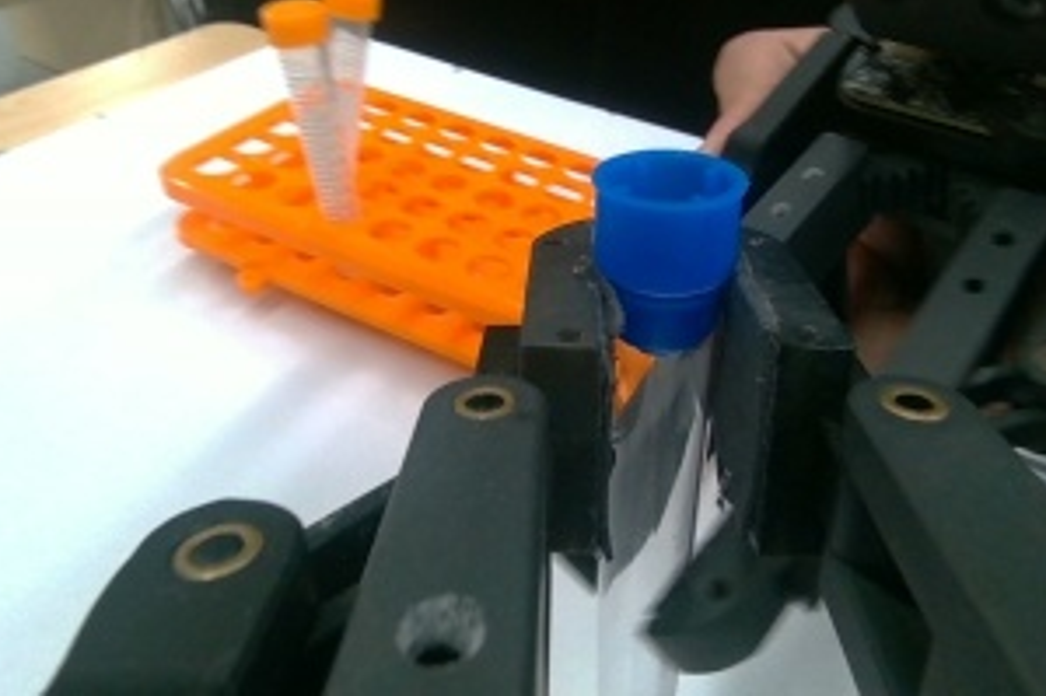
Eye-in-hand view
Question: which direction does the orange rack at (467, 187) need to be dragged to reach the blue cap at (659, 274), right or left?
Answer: Right.

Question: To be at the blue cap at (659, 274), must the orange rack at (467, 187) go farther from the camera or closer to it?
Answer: Closer.

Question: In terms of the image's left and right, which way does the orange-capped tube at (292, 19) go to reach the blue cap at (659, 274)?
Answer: Right.

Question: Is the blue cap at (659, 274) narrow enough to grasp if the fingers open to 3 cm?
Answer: Yep.

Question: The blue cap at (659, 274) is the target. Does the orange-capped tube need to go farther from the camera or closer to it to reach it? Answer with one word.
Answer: Closer.

